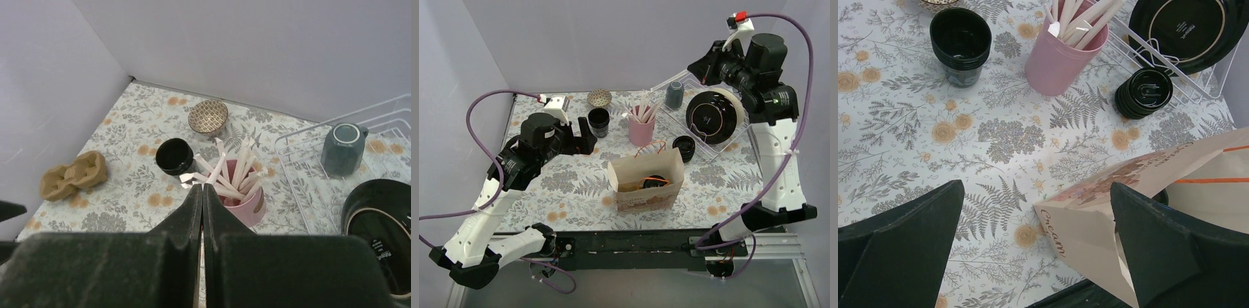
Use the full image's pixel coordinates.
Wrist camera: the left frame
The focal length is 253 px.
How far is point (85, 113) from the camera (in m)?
0.90
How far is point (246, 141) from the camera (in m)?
0.47
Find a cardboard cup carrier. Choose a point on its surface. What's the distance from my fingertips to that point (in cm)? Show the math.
Where the fingertips would meet: at (203, 189), depth ≈ 14.9 cm
Cardboard cup carrier: at (71, 174), depth ≈ 75.0 cm
Ahead = object depth - fingertip depth = 75.0 - 14.9 = 60.1 cm
Right of the fingertips ≈ -39.8 cm
Down from the fingertips ≈ 3.5 cm
Total distance = √(ahead² + right² + down²) = √(60.1² + (-39.8)² + 3.5²) = 72.2 cm
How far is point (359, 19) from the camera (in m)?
0.43
